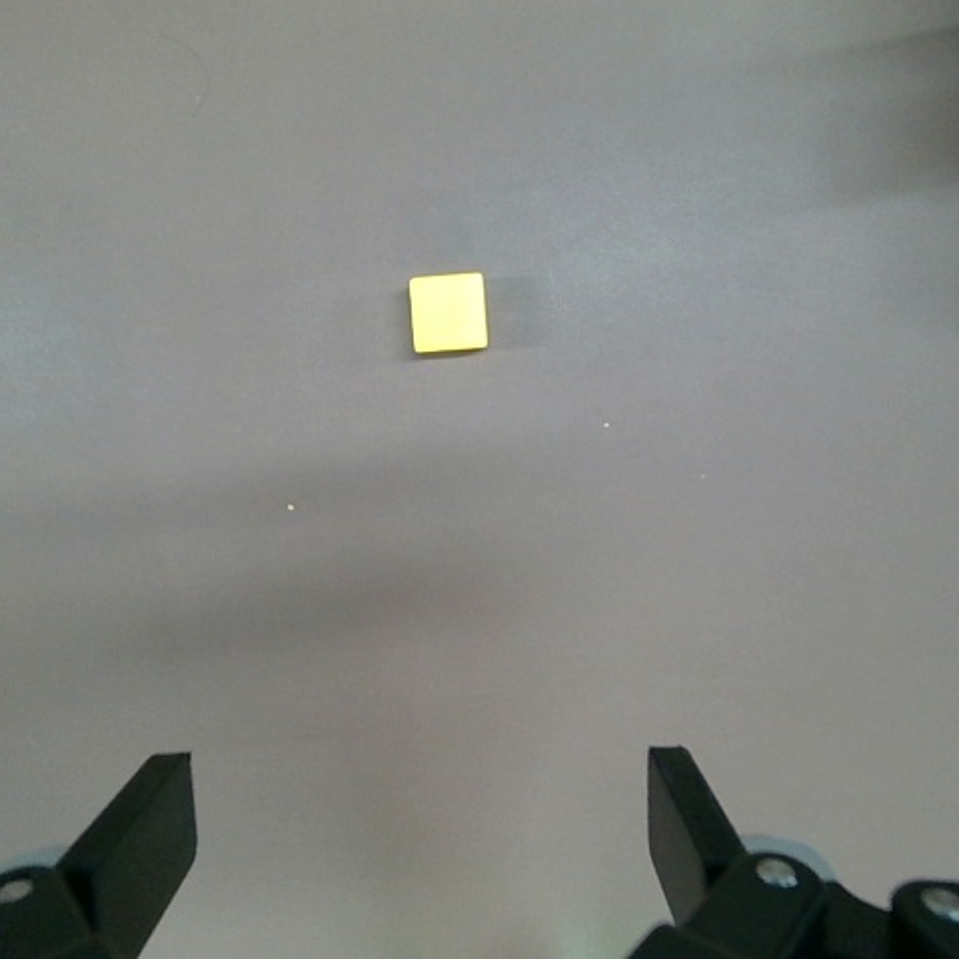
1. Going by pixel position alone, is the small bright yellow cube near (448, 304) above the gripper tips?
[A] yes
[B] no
[A]
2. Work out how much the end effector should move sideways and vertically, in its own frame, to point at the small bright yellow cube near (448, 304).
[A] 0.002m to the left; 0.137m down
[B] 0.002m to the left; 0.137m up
[B]
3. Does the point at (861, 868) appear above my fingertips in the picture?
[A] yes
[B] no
[B]
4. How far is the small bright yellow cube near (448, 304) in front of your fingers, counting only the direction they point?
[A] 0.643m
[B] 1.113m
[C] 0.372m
[C]
